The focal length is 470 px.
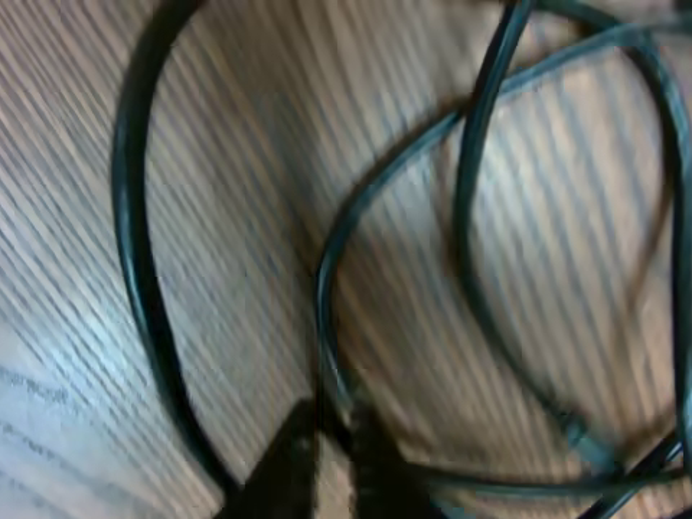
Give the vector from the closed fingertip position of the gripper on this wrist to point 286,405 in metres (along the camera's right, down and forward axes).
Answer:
(-0.014, 0.007, 0.035)

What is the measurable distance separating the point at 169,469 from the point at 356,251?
0.273ft

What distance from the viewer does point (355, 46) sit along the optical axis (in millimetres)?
107

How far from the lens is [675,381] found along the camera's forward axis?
0.442ft

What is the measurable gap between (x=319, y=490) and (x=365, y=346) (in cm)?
4.8

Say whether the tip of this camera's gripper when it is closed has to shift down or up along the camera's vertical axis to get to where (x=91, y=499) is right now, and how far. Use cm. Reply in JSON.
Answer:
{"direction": "down", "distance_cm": 3.6}

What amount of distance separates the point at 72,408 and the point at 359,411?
0.259ft

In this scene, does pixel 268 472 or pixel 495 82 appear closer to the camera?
pixel 268 472

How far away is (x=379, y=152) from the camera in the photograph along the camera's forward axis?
114 mm

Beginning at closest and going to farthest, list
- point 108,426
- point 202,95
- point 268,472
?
point 268,472 < point 202,95 < point 108,426

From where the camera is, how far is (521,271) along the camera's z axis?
0.408 ft

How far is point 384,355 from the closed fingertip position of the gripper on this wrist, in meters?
0.036

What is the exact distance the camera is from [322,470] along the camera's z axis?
0.445ft

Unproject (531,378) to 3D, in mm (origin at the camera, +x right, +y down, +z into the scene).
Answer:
(52, 34, 133)

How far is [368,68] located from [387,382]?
0.082 metres

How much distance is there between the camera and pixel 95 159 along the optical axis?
109 millimetres

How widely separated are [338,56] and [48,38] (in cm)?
6.4

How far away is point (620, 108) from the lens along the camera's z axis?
11.5 cm

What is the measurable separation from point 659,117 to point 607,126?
13 mm

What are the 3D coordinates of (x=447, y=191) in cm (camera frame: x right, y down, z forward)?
(2.5, -1.7, 11.7)

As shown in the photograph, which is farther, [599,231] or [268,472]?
[599,231]

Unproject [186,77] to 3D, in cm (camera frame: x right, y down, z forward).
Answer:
(-3.6, -4.2, 10.6)

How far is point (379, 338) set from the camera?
127 millimetres

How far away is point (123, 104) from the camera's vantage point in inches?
4.18

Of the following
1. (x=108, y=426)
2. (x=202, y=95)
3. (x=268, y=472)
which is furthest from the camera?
(x=108, y=426)

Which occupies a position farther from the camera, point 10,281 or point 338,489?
point 338,489

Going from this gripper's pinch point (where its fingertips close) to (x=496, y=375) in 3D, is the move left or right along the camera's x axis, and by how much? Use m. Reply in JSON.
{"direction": "right", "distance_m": 0.045}
